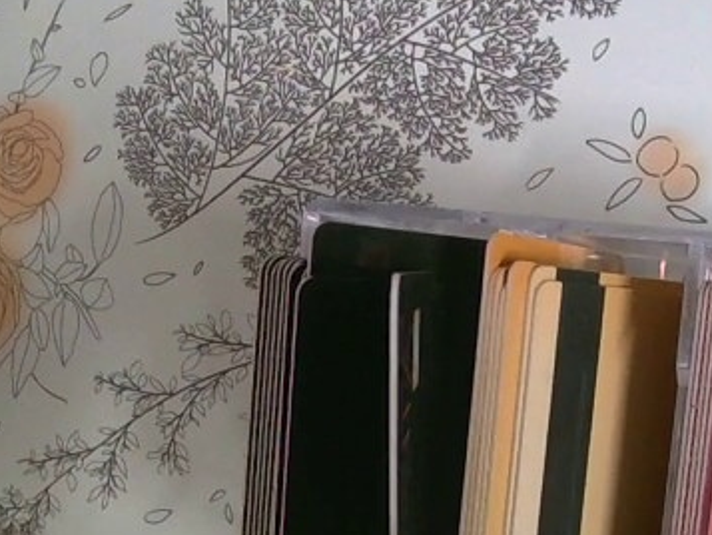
How far is the spot at pixel (x=268, y=146) from me, looking through this camera, in mm? 201
how much behind the spot at pixel (x=519, y=454) is the spot at pixel (x=126, y=446)
Measure in mm. 79
Does the spot at pixel (x=685, y=504) lie farther from the camera than the spot at pixel (x=150, y=160)? No
